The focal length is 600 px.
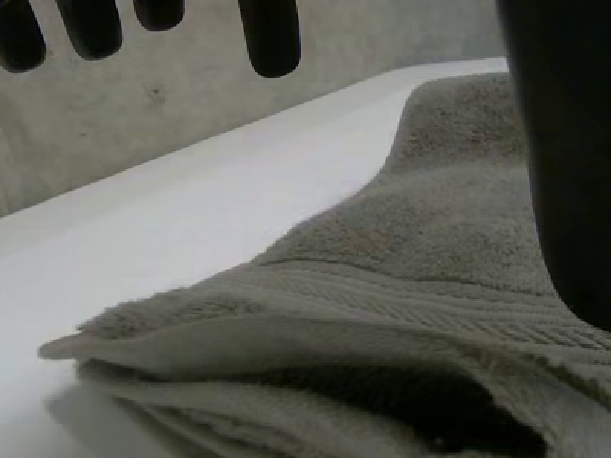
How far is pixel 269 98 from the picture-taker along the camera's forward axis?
0.822m

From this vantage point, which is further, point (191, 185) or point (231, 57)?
point (231, 57)

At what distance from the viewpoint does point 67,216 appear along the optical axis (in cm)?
54.6

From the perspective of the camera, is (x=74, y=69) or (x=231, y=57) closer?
(x=74, y=69)

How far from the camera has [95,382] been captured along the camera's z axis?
0.823 feet

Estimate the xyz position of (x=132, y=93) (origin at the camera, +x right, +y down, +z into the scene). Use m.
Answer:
(-0.203, -0.159, 0.687)

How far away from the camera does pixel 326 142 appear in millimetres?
587

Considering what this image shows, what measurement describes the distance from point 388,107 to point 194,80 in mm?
244

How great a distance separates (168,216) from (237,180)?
0.081m

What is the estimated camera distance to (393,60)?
0.977 meters

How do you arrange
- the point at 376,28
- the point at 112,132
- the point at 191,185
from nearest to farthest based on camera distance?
the point at 191,185 → the point at 112,132 → the point at 376,28

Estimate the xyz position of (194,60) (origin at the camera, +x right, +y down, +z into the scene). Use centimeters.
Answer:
(-13.9, -21.2, 73.7)

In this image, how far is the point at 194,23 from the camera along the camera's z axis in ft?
2.391

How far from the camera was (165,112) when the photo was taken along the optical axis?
0.719 metres

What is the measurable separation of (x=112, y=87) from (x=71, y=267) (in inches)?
12.96

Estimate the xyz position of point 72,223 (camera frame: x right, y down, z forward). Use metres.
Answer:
(-0.206, -0.005, 0.519)

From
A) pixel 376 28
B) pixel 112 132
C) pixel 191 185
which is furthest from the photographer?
pixel 376 28

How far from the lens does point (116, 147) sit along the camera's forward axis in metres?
0.683

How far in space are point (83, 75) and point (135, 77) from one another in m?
0.063

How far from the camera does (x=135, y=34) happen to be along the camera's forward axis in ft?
2.226

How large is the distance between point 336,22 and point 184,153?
1.126 feet

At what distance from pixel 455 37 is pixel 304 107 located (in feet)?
1.358
